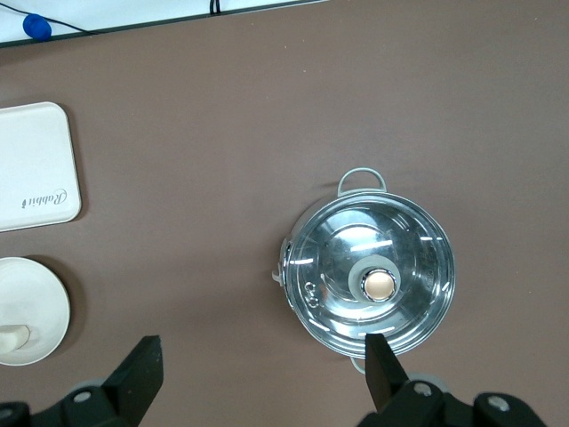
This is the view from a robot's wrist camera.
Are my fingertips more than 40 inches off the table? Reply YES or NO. NO
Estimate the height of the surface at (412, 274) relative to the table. ~2.6 inches
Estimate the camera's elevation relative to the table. ~24.5 inches
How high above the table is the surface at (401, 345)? ~5.0 inches
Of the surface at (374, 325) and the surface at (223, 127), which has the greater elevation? the surface at (374, 325)
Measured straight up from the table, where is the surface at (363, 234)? ~1.1 inches
